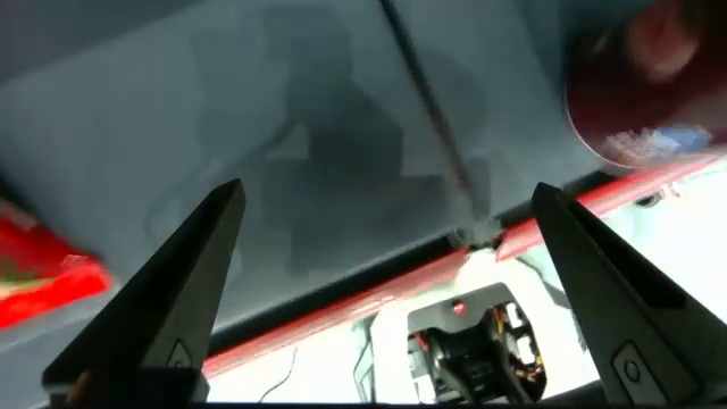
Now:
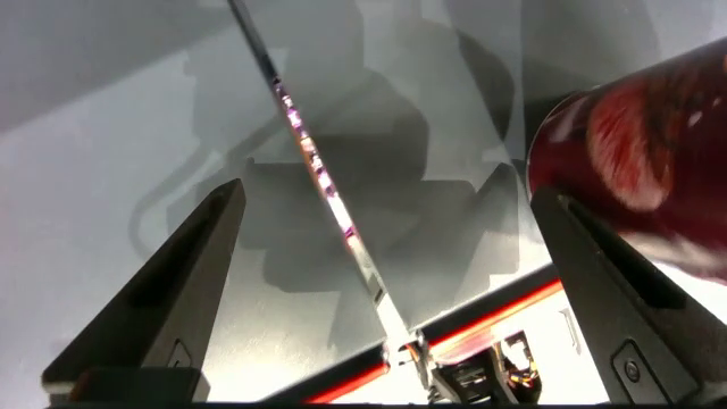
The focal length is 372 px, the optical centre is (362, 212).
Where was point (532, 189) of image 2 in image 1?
[571, 97]
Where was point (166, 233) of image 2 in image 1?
[255, 125]
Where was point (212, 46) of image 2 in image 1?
out of view
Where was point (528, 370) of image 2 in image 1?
[533, 365]
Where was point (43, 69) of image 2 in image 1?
out of view
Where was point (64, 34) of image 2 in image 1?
out of view
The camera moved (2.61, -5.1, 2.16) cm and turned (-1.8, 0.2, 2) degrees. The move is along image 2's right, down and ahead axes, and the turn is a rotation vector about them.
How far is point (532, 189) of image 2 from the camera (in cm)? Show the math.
In image 1: (571, 97)
Lens distortion: small
Without the rotation = (571, 97) rotated by (1.8, -0.2, -2) degrees = (567, 77)
Shift in y = 77 - 189 = -112 px
Pixels from centre = 77 - 212 = -135 px
Depth = (focal length * move down - pixels from centre * move ahead) / shift = (372 * (-5.1) - (-135) * 2.16) / (-112) = (-1897.2 - (-291.6)) / (-112) = -1605.6 / (-112) = 14.3 cm
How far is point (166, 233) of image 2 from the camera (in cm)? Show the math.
In image 1: (255, 125)
Lens distortion: small
Without the rotation = (255, 125) rotated by (1.8, -0.2, -2) degrees = (250, 116)
Shift in y = 116 - 233 = -117 px
Pixels from centre = 116 - 212 = -96 px
Depth = (focal length * move down - pixels from centre * move ahead) / shift = (372 * (-5.1) - (-96) * 2.16) / (-117) = (-1897.2 - (-207.36)) / (-117) = -1689.84 / (-117) = 14.4 cm
